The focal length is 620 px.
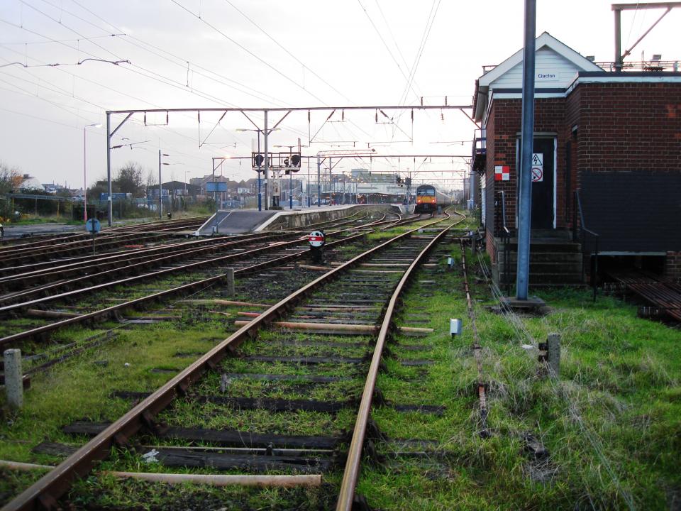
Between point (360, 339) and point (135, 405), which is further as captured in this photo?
point (360, 339)

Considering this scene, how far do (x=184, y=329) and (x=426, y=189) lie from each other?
5449 centimetres

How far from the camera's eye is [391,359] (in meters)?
6.82

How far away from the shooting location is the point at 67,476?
12.6 ft

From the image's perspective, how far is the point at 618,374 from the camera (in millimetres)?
6164

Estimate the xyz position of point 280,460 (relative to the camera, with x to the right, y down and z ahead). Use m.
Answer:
(-0.41, 1.40, 4.26)

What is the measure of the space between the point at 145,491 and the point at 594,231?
414 inches

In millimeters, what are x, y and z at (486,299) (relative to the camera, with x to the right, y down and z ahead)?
(2562, 775, 10898)

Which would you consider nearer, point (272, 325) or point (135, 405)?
point (135, 405)

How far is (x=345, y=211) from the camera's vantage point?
5634 centimetres

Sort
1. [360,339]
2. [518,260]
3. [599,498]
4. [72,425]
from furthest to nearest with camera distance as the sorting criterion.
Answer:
[518,260], [360,339], [72,425], [599,498]

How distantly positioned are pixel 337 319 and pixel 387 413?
3818mm

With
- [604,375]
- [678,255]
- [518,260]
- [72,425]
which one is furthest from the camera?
[678,255]

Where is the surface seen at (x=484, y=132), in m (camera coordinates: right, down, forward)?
(4.93, -4.20, 21.27)

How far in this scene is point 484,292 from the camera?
465 inches

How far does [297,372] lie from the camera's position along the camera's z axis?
6.32 metres

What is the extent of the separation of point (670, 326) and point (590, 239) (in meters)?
3.86

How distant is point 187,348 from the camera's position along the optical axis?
7215mm

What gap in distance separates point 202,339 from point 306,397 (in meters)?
2.60

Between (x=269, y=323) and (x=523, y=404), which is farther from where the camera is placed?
(x=269, y=323)

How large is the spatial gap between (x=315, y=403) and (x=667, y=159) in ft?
32.3

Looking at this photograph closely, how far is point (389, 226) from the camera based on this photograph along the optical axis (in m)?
36.0

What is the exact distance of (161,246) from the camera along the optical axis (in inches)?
834
